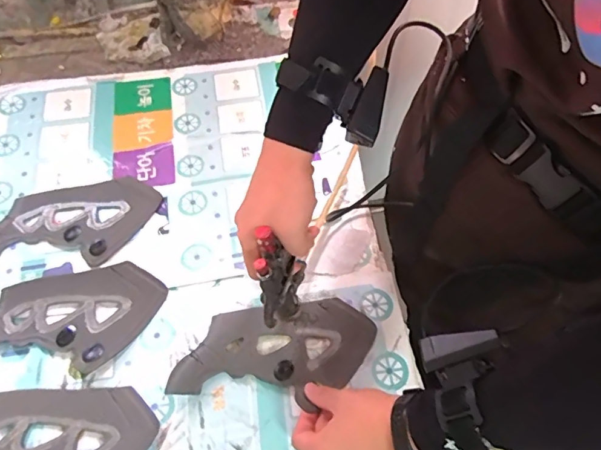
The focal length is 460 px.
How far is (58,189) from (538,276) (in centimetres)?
62.0

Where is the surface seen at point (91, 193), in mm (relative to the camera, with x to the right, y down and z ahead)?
(-289, -44, 655)

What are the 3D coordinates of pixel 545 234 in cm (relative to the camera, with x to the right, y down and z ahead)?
(20.4, 0.8, 36.8)

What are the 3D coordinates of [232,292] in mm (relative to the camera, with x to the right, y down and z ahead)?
(-83, 84, 571)

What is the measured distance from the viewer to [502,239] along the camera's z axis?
407mm

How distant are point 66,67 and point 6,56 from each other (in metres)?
0.11

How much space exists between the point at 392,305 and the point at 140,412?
30.6 cm

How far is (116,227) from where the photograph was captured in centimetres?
61.9

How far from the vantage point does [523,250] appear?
0.40 m

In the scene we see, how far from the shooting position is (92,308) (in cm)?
56.3

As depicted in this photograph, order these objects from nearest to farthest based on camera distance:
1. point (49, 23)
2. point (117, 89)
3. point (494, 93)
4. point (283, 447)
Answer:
1. point (494, 93)
2. point (283, 447)
3. point (117, 89)
4. point (49, 23)

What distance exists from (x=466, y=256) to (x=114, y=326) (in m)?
0.41

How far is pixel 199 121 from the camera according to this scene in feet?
2.33

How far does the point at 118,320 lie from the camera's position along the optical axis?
0.55 metres

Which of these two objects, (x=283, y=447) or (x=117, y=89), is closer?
(x=283, y=447)

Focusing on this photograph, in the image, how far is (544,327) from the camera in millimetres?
357

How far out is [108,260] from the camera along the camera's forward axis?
23.32 inches

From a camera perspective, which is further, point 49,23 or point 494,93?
point 49,23

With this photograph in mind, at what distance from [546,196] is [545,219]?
0.03 metres

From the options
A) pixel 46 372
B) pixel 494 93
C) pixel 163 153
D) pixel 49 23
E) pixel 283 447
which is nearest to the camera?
pixel 494 93

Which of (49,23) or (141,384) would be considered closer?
(141,384)

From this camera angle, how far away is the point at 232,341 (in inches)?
21.06

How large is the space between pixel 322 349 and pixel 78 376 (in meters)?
0.28
